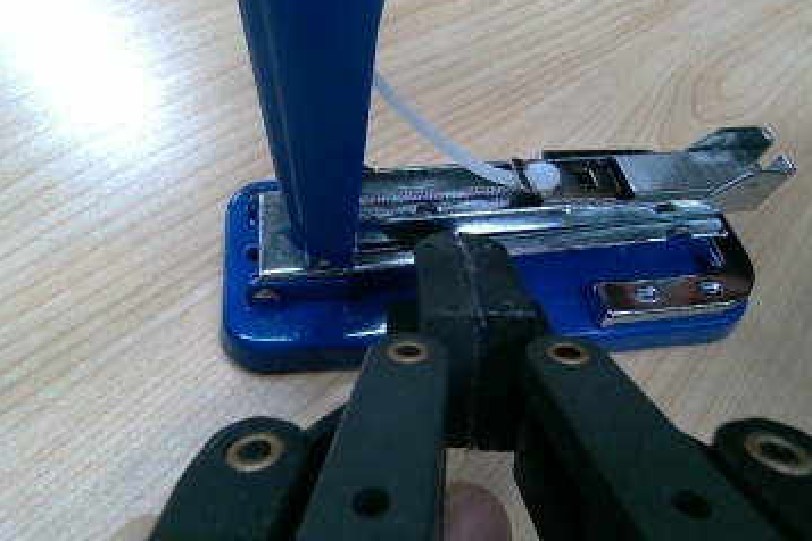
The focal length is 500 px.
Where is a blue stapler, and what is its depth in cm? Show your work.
Location: (619, 239)
Edge pixels: (258, 182), (781, 182)
Span in pixels = 781 − 258 = 523 px
Actual span ≈ 12.9 cm
Depth = focal length × actual span ÷ span in pixels = 500 × 12.9 ÷ 523 = 12.3 cm
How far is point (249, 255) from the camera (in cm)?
11.4
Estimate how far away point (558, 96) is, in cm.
18.4
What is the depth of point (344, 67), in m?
0.063
